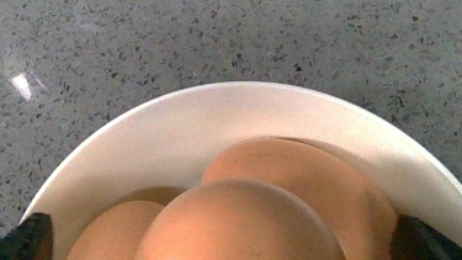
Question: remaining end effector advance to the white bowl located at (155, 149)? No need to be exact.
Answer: 4 centimetres.

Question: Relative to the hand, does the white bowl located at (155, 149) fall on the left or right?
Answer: Left.

